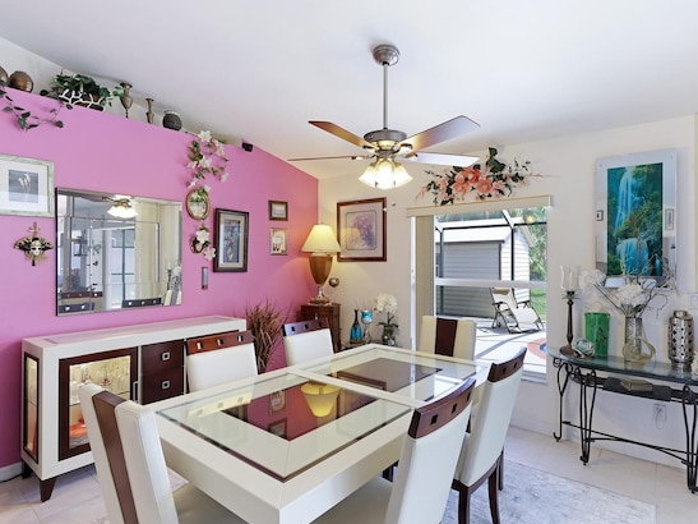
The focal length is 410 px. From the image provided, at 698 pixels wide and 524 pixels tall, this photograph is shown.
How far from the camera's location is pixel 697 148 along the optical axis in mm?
2640

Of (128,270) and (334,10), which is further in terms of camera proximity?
(128,270)

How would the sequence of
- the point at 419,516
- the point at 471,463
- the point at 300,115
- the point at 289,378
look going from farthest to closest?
1. the point at 300,115
2. the point at 289,378
3. the point at 471,463
4. the point at 419,516

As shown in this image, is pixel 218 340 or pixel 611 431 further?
pixel 611 431

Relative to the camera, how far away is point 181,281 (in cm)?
355

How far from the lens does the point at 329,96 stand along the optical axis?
2.98 meters

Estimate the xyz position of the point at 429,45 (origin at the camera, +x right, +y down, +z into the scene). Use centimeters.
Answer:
(45, -120, 227)

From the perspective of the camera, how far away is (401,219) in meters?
4.13

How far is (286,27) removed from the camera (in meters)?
2.31

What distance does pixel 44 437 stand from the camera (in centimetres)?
243

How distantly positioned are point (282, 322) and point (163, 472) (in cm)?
310

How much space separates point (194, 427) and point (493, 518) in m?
1.57

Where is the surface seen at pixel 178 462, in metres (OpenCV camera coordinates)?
(-0.59, 0.69, 1.44)

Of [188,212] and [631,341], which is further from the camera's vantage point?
[188,212]

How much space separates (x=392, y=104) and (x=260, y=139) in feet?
5.02

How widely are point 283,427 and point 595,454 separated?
8.25 feet

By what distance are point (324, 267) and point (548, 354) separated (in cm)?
235

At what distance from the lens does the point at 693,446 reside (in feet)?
8.22

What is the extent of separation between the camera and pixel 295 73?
2766 mm

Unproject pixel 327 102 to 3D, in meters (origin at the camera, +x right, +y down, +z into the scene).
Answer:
(-0.16, -1.19, 3.08)

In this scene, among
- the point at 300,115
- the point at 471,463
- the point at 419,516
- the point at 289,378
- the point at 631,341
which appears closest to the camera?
the point at 419,516

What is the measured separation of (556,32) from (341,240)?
2923 millimetres

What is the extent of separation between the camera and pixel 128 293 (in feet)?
10.5
